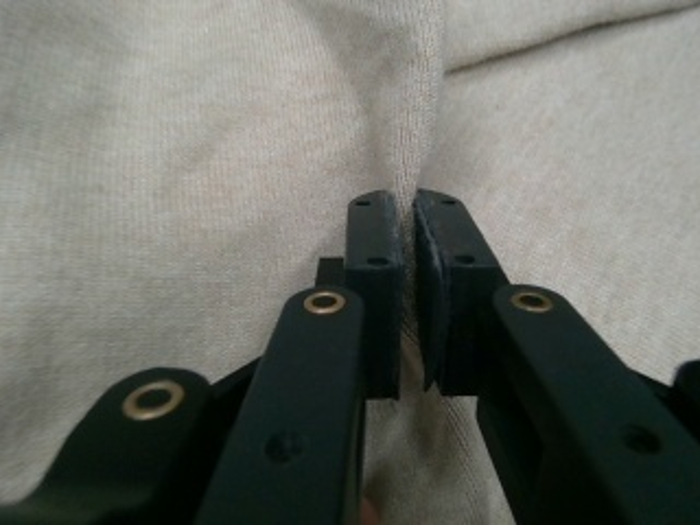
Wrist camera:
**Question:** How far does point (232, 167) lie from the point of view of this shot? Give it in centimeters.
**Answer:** 11.3 cm

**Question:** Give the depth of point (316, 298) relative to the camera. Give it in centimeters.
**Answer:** 7.7 cm

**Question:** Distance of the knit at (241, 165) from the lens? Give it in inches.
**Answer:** 4.4 in

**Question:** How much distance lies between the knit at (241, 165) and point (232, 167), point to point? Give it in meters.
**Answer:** 0.002 m

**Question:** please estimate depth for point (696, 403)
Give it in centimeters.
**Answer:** 5.8 cm

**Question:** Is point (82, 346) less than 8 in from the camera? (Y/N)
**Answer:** Y

